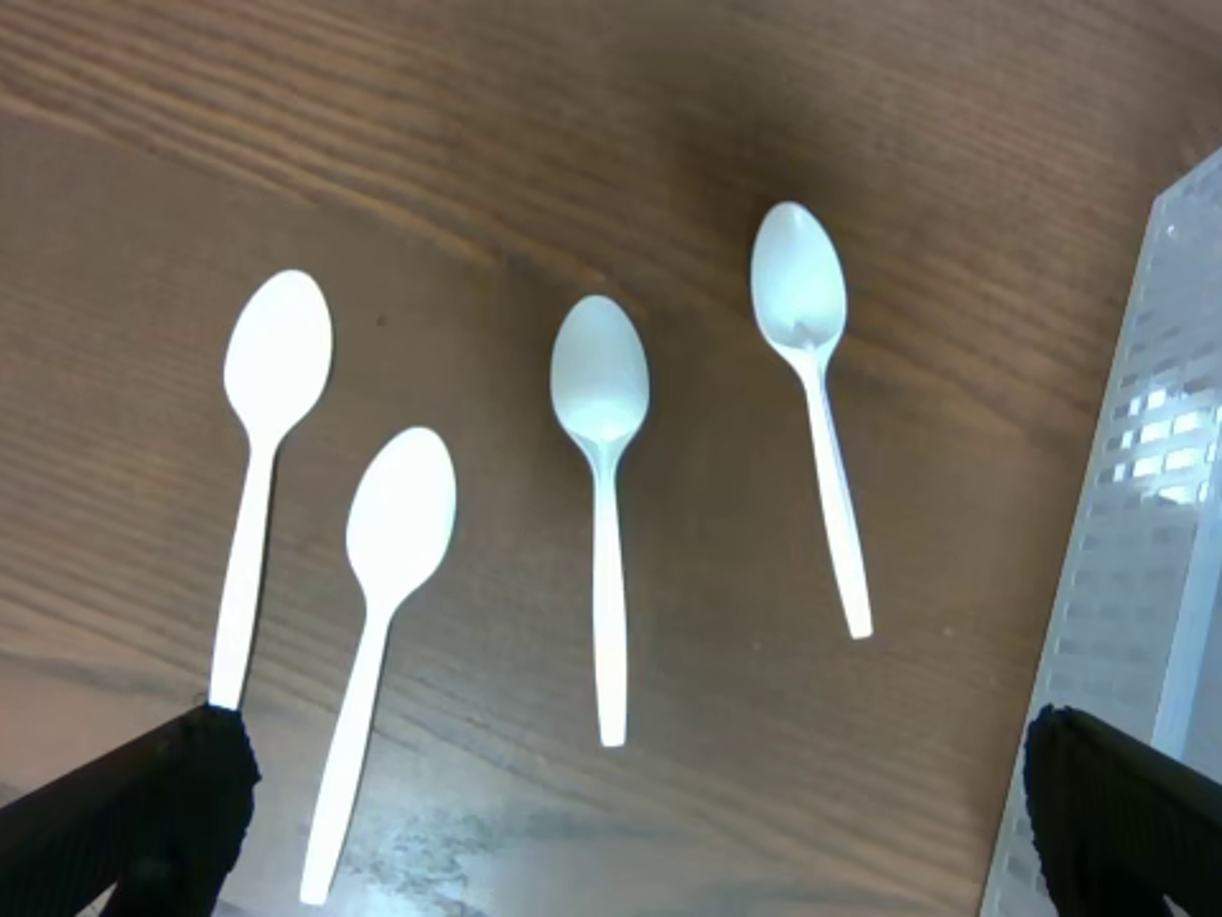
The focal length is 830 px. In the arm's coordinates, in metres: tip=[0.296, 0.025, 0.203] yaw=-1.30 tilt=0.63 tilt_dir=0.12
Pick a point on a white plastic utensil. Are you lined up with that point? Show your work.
White plastic utensil: pixel (795, 276)
Spot straight below the gripper: (562, 646)
Gap right in the image ≈ 0.087 m
Gap up in the image ≈ 0.141 m
Image right, in the arm's axes = (cos(yaw), sin(yaw)) = (cos(-1.30), sin(-1.30)) = (0.267, -0.964)
Image up, in the arm's axes = (-sin(yaw), cos(yaw)) = (0.964, 0.267)
Move = gap right × image right + gap up × image up = 0.087 × (0.267, -0.964) + 0.141 × (0.964, 0.267) = (0.159, -0.046) m
Goal = tip + move = (0.296, 0.025) + (0.159, -0.046) = (0.455, -0.021) m
Length of the move = √(0.159² + (-0.046)²) = 0.166 m
Lined up (within 0.02 m)? 0.166 ≥ 0.02, so no
